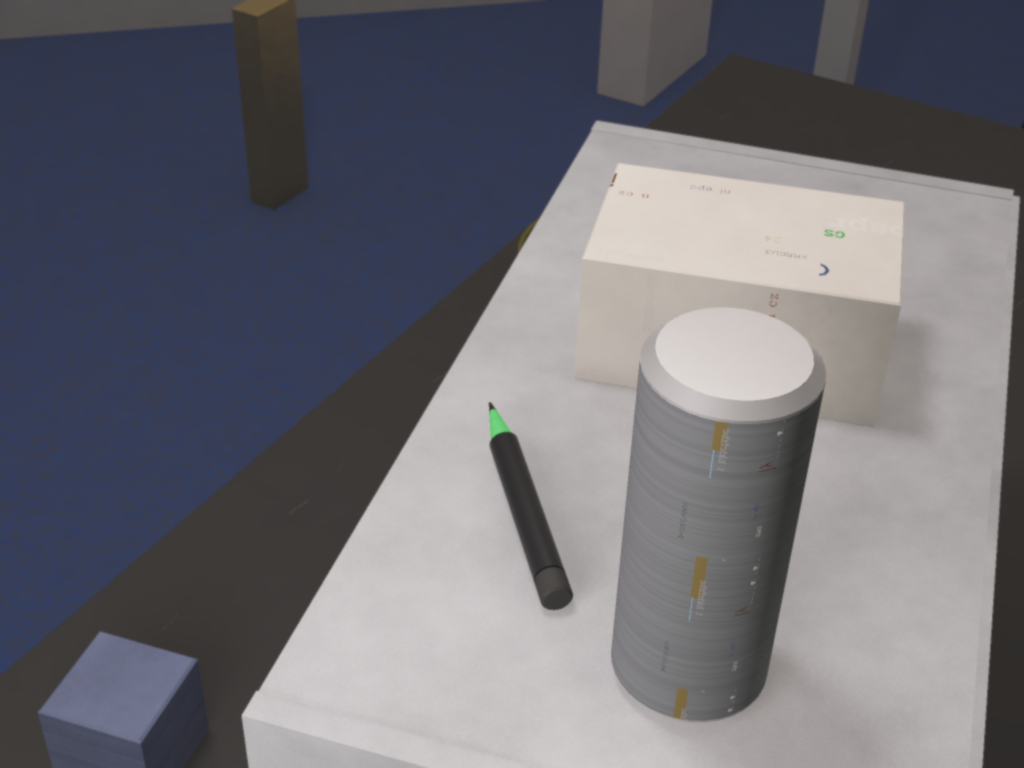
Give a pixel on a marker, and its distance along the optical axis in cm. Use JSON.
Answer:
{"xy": [528, 516], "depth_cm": 53.0}

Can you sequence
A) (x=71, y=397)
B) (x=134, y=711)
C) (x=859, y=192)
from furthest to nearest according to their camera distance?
(x=71, y=397), (x=859, y=192), (x=134, y=711)

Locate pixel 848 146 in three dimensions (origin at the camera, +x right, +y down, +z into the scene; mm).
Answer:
(299, -211, 1269)

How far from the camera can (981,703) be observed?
479 millimetres

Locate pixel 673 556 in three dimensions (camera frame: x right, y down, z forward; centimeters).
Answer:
(4.8, 5.1, 42.5)

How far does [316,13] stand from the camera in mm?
3804

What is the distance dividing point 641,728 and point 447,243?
8.157ft

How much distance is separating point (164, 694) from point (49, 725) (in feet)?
0.182

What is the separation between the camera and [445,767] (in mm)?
452

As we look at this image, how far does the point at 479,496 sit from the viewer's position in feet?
1.823

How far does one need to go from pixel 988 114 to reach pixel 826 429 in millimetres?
3100

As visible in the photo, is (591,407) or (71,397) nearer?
(591,407)

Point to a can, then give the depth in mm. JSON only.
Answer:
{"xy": [712, 508], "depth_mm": 408}

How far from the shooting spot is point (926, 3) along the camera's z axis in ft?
13.074

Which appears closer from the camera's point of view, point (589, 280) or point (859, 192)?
point (589, 280)

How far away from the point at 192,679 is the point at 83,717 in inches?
2.19

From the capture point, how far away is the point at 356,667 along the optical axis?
485 millimetres

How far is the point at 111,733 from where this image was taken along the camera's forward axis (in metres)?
0.668

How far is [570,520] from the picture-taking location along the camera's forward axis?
0.546m
